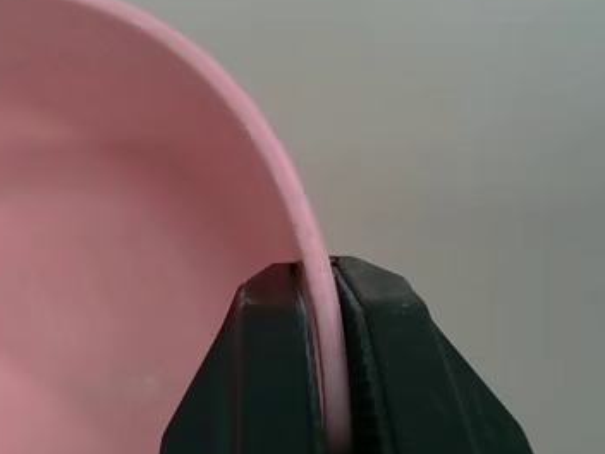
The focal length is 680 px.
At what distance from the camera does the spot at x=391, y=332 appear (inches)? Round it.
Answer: 3 inches
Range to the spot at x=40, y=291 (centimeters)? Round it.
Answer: 13 centimeters
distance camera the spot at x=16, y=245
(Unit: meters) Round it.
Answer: 0.14 meters
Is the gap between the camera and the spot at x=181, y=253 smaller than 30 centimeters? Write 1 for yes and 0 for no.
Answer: 1
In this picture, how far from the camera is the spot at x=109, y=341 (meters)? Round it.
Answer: 0.13 meters
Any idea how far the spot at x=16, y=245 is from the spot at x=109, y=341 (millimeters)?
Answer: 29 millimeters
